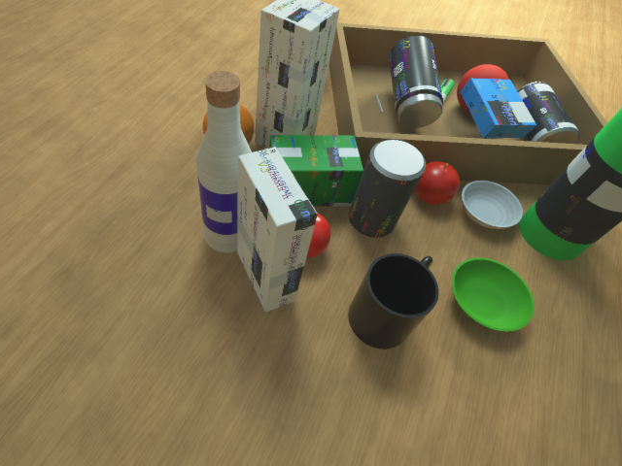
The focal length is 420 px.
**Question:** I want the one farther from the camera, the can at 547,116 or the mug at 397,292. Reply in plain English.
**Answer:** Farther: the can

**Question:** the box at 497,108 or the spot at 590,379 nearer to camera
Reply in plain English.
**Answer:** Pretty sure it's the spot at 590,379.

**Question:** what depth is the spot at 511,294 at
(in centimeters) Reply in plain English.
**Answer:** 54.1 cm or so.

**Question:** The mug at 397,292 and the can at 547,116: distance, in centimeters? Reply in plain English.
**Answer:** About 41.0 cm, straight-line.

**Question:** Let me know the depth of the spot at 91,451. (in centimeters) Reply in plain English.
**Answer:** Roughly 37.6 cm.

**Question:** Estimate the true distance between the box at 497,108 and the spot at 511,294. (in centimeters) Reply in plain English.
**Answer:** 28.0 cm or so.

